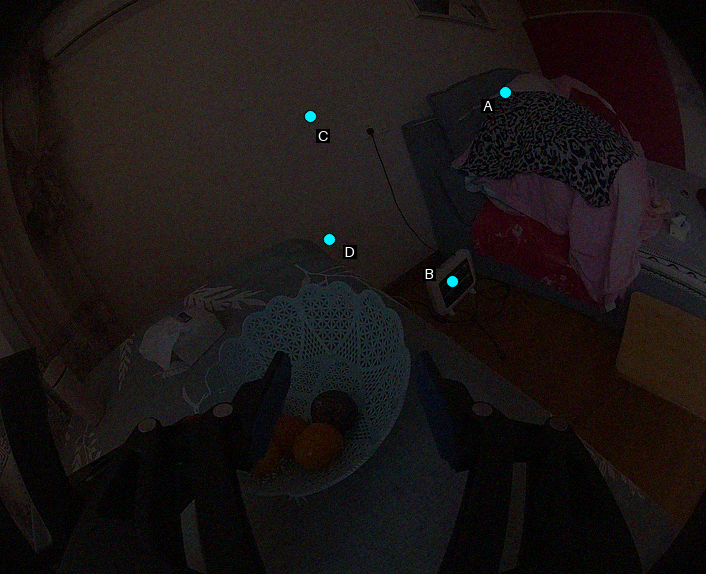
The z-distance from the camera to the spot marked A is 1.183 m.
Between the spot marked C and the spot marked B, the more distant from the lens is the spot marked B.
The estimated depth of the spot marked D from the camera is 1.308 m.
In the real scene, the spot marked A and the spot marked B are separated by 1.329 m, point to point.
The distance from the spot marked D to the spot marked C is 0.615 m.
